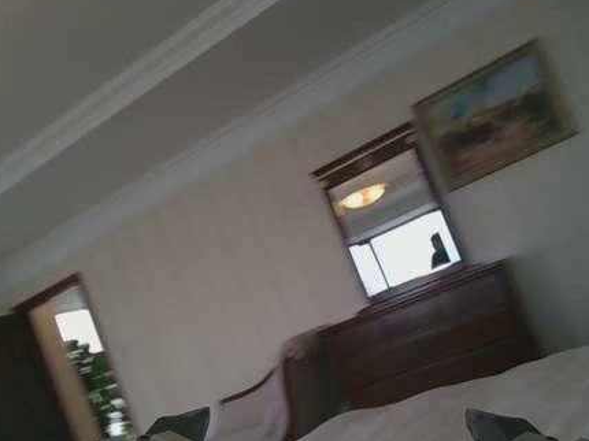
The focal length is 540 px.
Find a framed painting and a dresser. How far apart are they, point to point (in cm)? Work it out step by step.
Framed painting: at (492, 111), depth: about 325.3 cm
Dresser: at (429, 341), depth: about 305.5 cm
Offset across the image: about 145.1 cm
Depth offset = 325.3 - 305.5 = 19.8 cm
Total distance = sqrt(offset across the image^2 + depth offset^2) = sqrt(145.1^2 + 19.8^2) = 146.4 cm
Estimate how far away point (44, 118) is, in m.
3.054
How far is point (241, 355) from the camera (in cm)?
409.2
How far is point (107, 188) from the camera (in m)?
4.085
